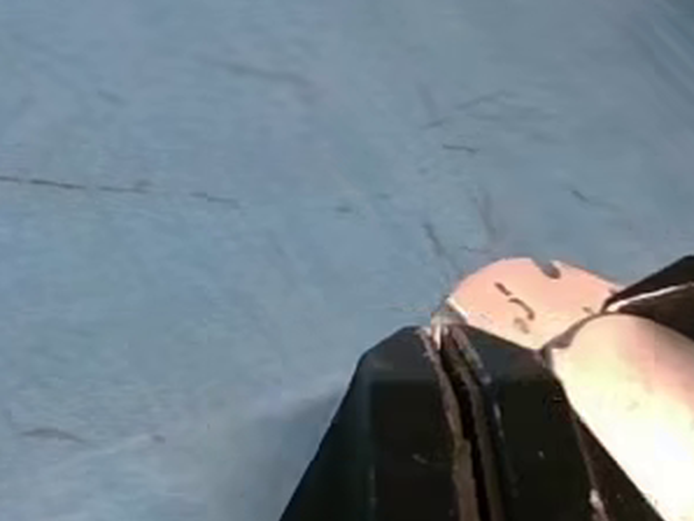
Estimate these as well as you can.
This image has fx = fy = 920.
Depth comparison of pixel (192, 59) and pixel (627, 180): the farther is pixel (627, 180).
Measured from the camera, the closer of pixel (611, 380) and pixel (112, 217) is pixel (611, 380).
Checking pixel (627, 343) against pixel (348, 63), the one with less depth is pixel (627, 343).
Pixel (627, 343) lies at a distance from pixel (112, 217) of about 10.0 centimetres.
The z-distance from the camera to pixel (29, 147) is 18.4 centimetres.
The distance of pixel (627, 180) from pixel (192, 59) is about 17.2 centimetres.
